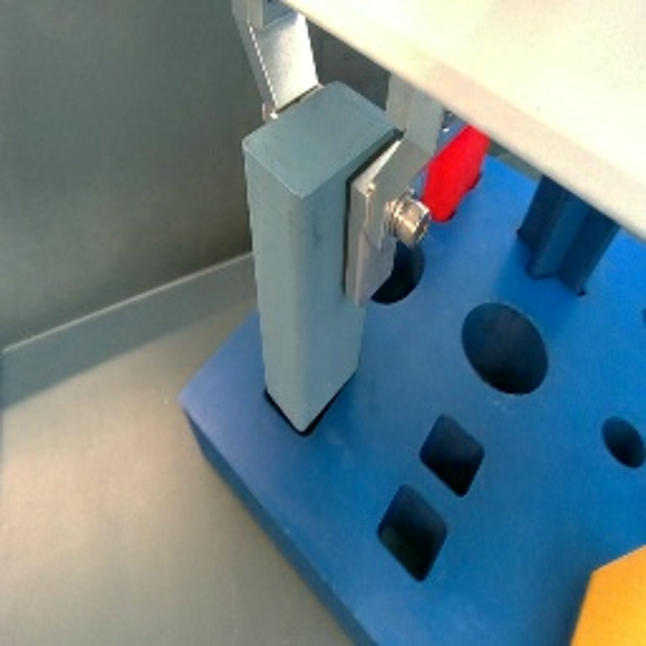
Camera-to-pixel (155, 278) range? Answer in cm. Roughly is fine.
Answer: From where the picture was taken, pixel (155, 278) is about 28 centimeters away.
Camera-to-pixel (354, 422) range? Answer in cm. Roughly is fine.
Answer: From where the picture was taken, pixel (354, 422) is about 18 centimeters away.
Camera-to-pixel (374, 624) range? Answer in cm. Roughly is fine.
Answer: From where the picture was taken, pixel (374, 624) is about 14 centimeters away.
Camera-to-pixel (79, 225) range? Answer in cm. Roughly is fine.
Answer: From where the picture was taken, pixel (79, 225) is about 25 centimeters away.
